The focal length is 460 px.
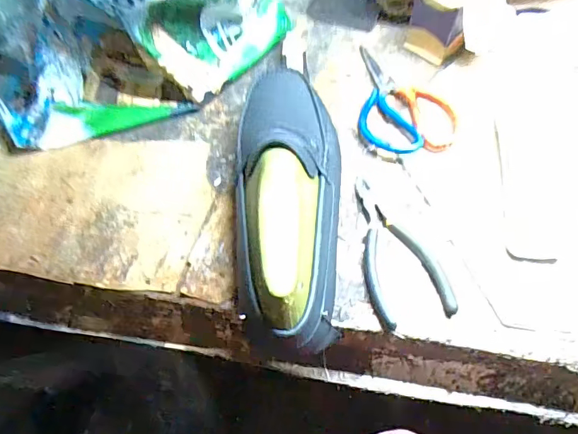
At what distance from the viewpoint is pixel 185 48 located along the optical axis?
501mm

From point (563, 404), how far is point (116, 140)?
505 millimetres

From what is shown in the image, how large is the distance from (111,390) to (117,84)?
51.4 centimetres

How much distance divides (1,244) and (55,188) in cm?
7.3

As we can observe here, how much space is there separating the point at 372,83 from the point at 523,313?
30.4 cm

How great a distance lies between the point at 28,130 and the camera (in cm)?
46.9

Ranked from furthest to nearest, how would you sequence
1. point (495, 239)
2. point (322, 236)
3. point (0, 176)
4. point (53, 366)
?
point (53, 366) > point (0, 176) > point (495, 239) > point (322, 236)

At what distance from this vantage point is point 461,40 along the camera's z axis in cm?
51.6

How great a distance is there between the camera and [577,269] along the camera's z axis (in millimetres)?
401

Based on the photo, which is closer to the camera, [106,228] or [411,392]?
[411,392]

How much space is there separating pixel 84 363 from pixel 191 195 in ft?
1.556

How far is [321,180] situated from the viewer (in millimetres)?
396

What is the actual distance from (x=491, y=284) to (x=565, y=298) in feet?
0.197

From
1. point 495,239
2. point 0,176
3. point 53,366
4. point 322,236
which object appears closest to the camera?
point 322,236

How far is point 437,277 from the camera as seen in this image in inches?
15.62

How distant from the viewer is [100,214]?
458 millimetres

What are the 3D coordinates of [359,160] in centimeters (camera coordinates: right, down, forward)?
(7.4, -5.9, 47.9)

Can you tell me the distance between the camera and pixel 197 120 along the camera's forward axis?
522 millimetres

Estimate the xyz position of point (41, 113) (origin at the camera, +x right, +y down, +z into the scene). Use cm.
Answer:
(-25.5, -10.6, 46.9)

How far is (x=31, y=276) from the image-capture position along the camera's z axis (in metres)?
0.433

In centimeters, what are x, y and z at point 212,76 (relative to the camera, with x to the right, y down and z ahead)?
(-8.7, -16.1, 52.2)

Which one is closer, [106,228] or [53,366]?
[106,228]

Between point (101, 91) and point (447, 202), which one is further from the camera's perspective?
point (101, 91)
